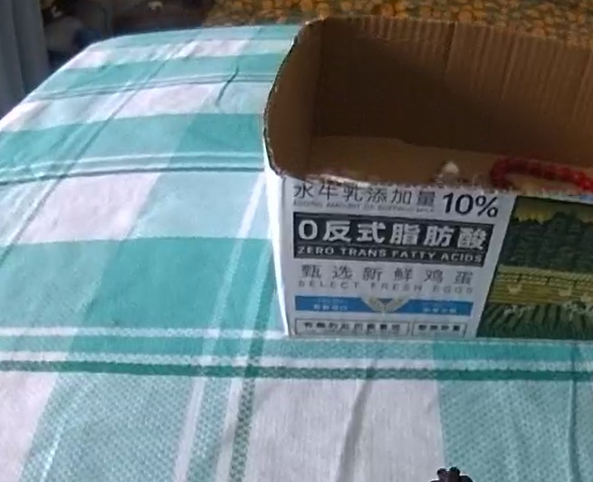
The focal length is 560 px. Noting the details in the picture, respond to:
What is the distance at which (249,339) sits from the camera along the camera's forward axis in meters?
0.25

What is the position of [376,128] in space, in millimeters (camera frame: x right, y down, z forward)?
(53, -81, 394)

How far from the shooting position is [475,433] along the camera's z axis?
0.20 metres

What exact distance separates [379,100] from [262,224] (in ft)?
0.42

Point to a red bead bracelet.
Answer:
[545,171]

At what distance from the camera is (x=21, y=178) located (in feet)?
1.29

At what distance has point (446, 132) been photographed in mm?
390

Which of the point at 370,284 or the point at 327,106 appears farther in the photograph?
the point at 327,106

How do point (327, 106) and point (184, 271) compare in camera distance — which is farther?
point (327, 106)

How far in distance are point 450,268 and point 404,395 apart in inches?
2.16

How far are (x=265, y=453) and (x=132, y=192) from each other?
0.717 ft

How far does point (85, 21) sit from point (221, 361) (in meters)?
2.23

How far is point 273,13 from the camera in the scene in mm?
1878

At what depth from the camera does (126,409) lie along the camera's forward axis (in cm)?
21.8

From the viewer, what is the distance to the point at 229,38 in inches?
26.38

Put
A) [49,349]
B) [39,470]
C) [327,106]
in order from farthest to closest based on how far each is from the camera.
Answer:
[327,106]
[49,349]
[39,470]

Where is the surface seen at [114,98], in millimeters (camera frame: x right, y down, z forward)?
(-180, -142, 512)

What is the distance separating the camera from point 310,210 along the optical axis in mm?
209

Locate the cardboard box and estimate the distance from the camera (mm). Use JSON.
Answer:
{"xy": [555, 254], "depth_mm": 208}
